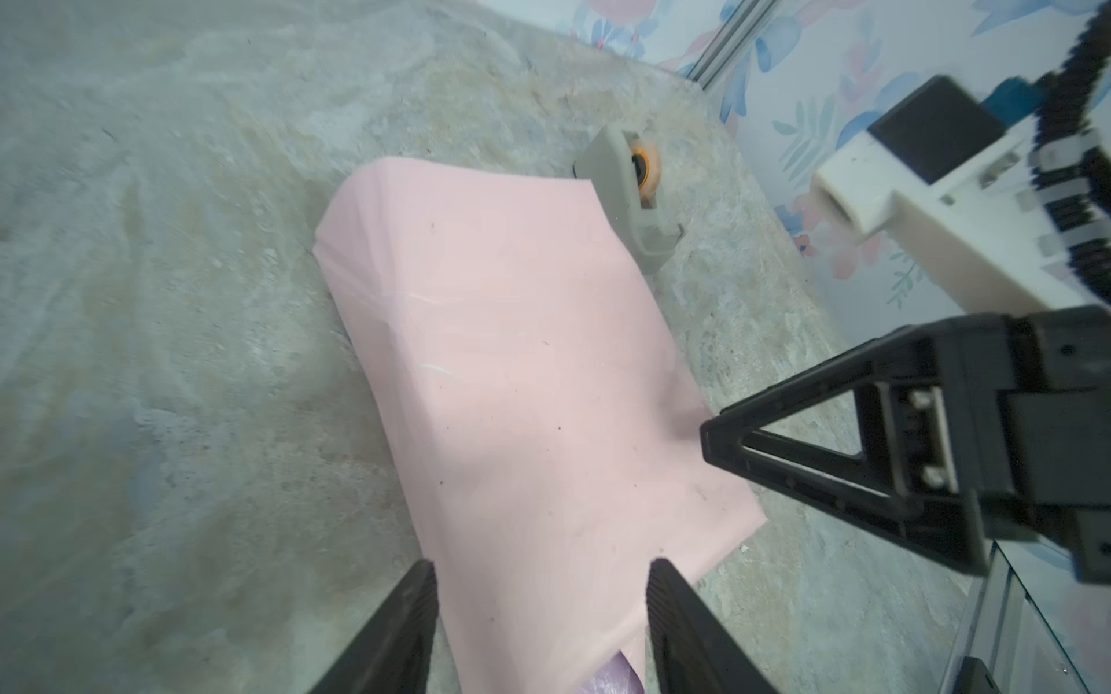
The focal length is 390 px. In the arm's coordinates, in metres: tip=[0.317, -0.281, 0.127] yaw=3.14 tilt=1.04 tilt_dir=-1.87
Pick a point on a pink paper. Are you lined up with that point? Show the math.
Pink paper: pixel (541, 406)
Spot straight below the gripper: (488, 583)
Offset right in the picture ≈ 0.018 m
Offset up in the picture ≈ 0.059 m
Picture right, in the arm's axes = (cos(yaw), sin(yaw)) = (cos(3.14), sin(3.14)) = (-1.000, 0.002)
Picture up, in the arm's axes = (-sin(yaw), cos(yaw)) = (-0.002, -1.000)
Move = offset right · picture right + offset up · picture up = 0.018 · (-1.000, 0.002) + 0.059 · (-0.002, -1.000) = (-0.018, -0.059) m
Target = tip + move = (0.317, -0.281) + (-0.018, -0.059) = (0.299, -0.340) m
Distance to move = √((-0.018)² + (-0.059)²) = 0.062 m
Lined up (within 0.02 m)? 0.062 ≥ 0.02, so no
